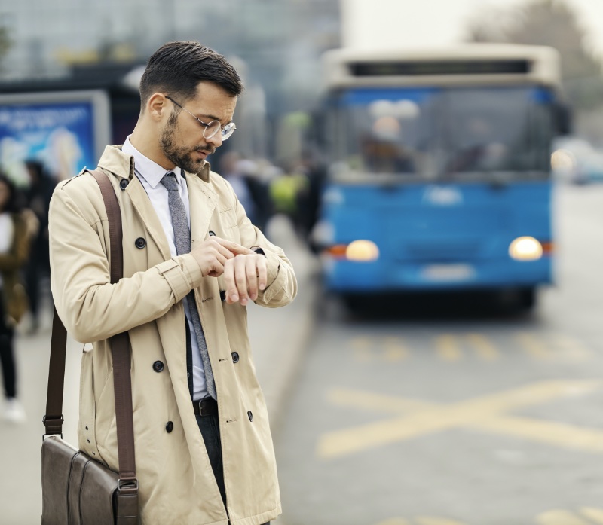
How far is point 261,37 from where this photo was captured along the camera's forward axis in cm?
6562

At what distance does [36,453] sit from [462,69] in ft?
21.6

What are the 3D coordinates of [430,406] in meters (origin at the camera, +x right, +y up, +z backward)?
(0.93, -1.04, -7.08)

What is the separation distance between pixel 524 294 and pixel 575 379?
3.63 metres

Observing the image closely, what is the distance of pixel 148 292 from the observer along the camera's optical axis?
2129mm

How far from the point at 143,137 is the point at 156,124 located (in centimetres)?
5

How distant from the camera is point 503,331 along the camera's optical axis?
33.7ft

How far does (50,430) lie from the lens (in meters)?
2.46

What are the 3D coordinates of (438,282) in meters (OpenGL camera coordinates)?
(1.47, -0.21, -10.55)

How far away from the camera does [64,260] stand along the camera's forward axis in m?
2.17

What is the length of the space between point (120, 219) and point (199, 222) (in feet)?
0.64

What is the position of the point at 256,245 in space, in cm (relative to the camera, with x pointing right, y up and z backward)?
(-11, 4, -245)

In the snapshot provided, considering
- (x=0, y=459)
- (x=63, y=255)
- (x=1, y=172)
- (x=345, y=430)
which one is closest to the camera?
(x=63, y=255)

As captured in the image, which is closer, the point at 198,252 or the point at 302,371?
the point at 198,252

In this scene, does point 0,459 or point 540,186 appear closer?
point 0,459

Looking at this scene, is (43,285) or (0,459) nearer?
(0,459)

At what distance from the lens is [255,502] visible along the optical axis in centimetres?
234

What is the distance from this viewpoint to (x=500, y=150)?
34.1ft

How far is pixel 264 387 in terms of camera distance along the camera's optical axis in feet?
22.8

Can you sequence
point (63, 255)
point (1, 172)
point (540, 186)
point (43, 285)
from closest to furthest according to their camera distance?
point (63, 255)
point (1, 172)
point (540, 186)
point (43, 285)

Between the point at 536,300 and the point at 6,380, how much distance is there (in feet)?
22.5

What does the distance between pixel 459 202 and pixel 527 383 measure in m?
3.00

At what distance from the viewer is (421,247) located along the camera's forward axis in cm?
1048
